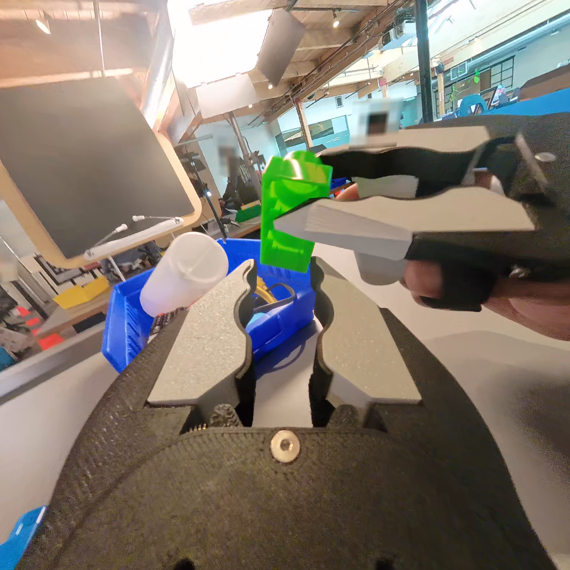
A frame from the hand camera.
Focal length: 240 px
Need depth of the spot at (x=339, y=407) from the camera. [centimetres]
6.1 cm

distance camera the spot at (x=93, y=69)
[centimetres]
318.2 cm

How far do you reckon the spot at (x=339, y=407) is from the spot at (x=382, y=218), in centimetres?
7.4 cm

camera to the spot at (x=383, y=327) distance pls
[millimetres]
85 mm

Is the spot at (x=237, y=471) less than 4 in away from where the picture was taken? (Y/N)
Y

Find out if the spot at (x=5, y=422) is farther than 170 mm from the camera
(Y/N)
Y

